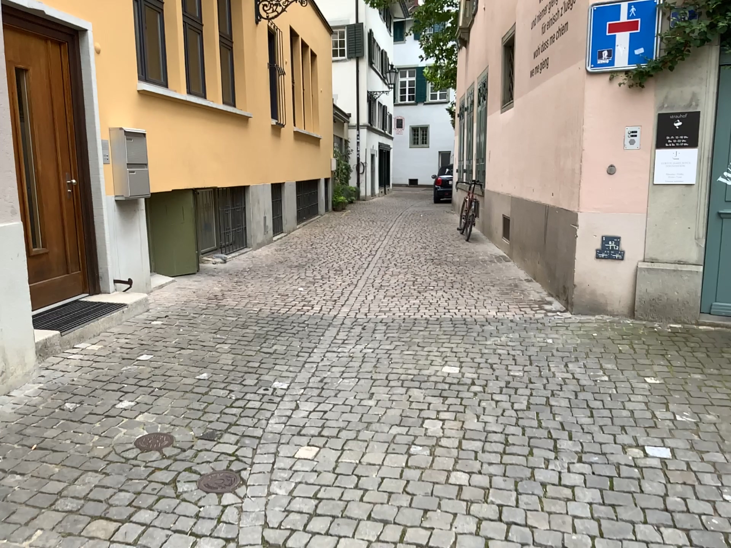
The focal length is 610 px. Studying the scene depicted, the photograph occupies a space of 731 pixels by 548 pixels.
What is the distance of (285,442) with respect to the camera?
123 inches

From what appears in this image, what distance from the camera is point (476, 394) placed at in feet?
12.1

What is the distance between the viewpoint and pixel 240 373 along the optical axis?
13.5 ft

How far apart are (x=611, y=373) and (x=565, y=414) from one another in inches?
30.2

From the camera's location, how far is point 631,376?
12.7 feet

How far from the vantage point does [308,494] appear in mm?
2639

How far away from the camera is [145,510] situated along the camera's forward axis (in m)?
2.49

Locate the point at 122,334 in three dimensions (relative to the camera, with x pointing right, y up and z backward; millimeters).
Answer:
(-1871, -472, -4809)

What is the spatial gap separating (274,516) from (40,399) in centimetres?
183

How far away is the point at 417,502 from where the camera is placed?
255cm

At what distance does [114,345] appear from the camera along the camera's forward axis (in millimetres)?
4523

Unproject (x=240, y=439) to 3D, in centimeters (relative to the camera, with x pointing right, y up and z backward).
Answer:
(-62, -86, -315)

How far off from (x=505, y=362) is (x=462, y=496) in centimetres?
179

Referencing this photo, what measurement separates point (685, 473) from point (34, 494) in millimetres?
2835

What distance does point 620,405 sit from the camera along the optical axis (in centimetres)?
344

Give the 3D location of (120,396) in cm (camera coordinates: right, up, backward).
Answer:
(-142, -73, -362)

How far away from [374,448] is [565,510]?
96 centimetres
